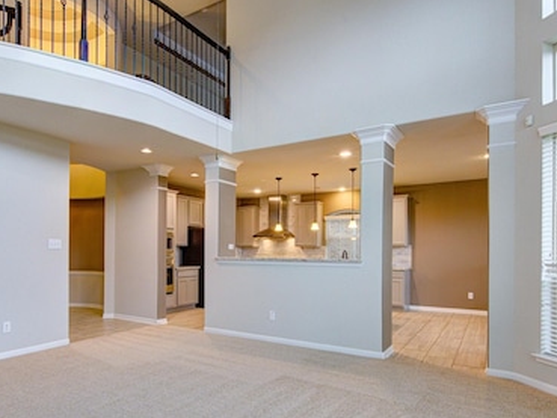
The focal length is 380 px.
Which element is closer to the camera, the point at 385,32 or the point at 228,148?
the point at 385,32

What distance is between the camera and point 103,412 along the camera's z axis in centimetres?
255

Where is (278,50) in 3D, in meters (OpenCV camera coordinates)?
(-0.04, -2.07, 5.32)

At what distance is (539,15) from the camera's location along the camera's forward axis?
12.4 feet

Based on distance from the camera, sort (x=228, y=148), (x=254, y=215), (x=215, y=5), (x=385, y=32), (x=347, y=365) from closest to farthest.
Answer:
(x=347, y=365) < (x=385, y=32) < (x=228, y=148) < (x=215, y=5) < (x=254, y=215)

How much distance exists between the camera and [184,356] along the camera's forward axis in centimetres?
405

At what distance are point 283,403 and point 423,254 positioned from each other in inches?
242

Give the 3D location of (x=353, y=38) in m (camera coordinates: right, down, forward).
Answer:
(0.85, -1.97, 4.79)

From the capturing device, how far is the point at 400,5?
14.9ft

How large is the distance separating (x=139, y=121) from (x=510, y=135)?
3772 millimetres

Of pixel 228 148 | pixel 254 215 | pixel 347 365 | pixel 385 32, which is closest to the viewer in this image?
pixel 347 365

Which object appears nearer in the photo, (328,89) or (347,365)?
(347,365)

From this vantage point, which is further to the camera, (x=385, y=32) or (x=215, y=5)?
(x=215, y=5)

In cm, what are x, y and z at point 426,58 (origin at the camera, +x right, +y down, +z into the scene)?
(153, -157, 436)

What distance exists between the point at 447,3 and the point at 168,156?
382cm

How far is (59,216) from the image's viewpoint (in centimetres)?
453

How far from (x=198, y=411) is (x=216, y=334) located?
2.64m

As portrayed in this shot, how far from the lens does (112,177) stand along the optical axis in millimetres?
6567

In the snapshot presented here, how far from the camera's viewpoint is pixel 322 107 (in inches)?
193

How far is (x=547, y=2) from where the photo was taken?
149 inches

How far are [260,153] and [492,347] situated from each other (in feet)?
12.0

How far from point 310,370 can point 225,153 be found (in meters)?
3.22

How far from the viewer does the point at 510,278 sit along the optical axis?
12.6 ft
